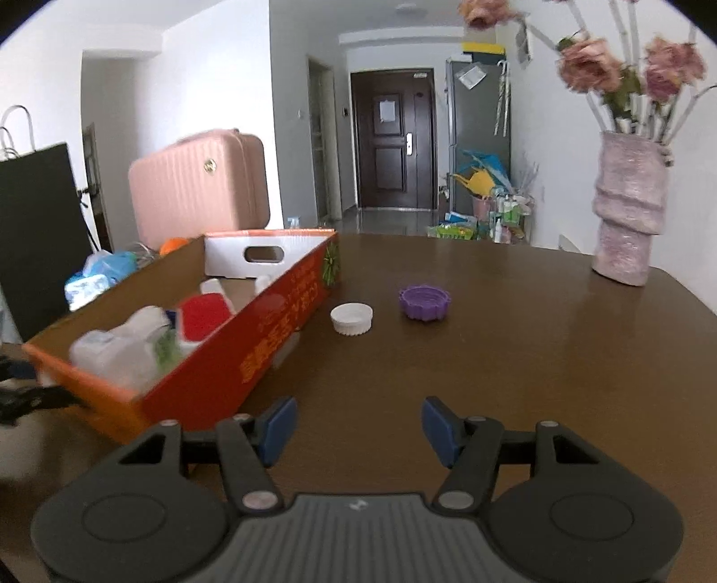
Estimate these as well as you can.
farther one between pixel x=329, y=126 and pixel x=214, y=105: Pixel x=329, y=126
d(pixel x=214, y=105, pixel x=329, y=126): 159.3 centimeters
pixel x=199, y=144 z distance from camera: 49.7 centimeters
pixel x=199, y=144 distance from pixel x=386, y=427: 58.3 centimeters
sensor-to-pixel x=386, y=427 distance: 21.8 centimeters
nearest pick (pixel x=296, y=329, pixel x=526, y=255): Pixel x=296, y=329
